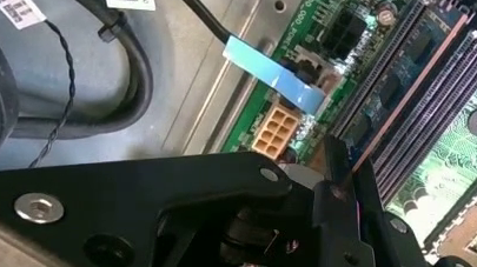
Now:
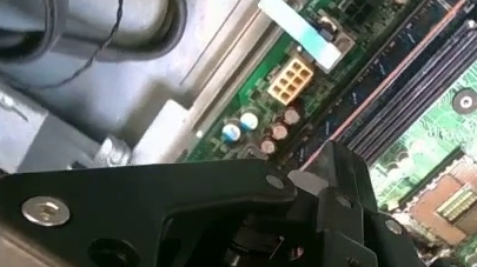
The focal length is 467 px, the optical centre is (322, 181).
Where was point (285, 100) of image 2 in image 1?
[273, 154]
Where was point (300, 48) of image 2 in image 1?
[279, 95]
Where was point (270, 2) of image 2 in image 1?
[235, 50]
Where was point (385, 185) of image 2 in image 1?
hidden
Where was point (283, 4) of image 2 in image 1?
[250, 49]
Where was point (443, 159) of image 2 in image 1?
[467, 189]
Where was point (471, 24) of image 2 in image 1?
[476, 34]
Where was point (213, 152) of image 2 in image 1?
hidden
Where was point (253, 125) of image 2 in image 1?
hidden
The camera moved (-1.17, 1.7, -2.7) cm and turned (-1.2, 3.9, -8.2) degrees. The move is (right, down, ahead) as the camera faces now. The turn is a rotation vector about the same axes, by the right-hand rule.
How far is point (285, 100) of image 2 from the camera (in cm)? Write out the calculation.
Match in image 1: (273, 154)
Lens distortion: small
Corrected for the turn = (273, 154) rotated by (1.2, -3.9, 8.2) degrees = (246, 135)
Shift in x = 246 - 285 = -39 px
Pixels from centre = 246 - 322 = -76 px
Depth = (focal length * move right - pixels from centre * move ahead) / shift = (467 * (-1.17) - (-76) * (-2.7)) / (-39) = (-546.39 - 205.2) / (-39) = -751.59 / (-39) = 19.3 cm
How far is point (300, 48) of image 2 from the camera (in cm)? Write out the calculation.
Match in image 1: (279, 95)
Lens distortion: small
Corrected for the turn = (279, 95) rotated by (1.2, -3.9, 8.2) degrees = (260, 77)
Shift in x = 260 - 300 = -40 px
Pixels from centre = 260 - 322 = -62 px
Depth = (focal length * move right - pixels from centre * move ahead) / shift = (467 * (-1.17) - (-62) * (-2.7)) / (-40) = (-546.39 - 167.4) / (-40) = -713.79 / (-40) = 17.8 cm
